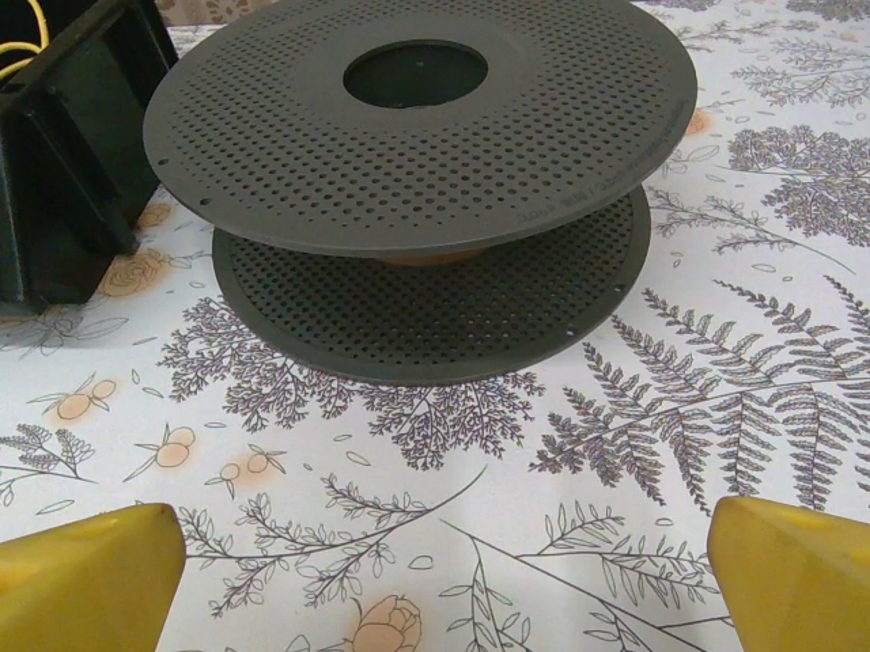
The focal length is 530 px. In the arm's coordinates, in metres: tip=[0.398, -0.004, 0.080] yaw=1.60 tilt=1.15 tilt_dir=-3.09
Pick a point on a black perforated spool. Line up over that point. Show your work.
Black perforated spool: at (422, 122)
Going straight down, the gripper lands at: (458, 614)
Gap right in the image ≈ -0.005 m
Gap up in the image ≈ 0.129 m
Image right, in the arm's axes = (cos(yaw), sin(yaw)) = (cos(1.60), sin(1.60)) = (-0.029, 1.000)
Image up, in the arm's axes = (-sin(yaw), cos(yaw)) = (-1.000, -0.029)
Move = gap right × image right + gap up × image up = -0.005 × (-0.029, 1.000) + 0.129 × (-1.000, -0.029) = (-0.129, -0.009) m
Goal = tip + move = (0.398, -0.004) + (-0.129, -0.009) = (0.269, -0.013) m
Distance to move = √((-0.129)² + (-0.009)²) = 0.129 m
Lined up before moving (within 0.02 m)? 0.129 ≥ 0.02, so no
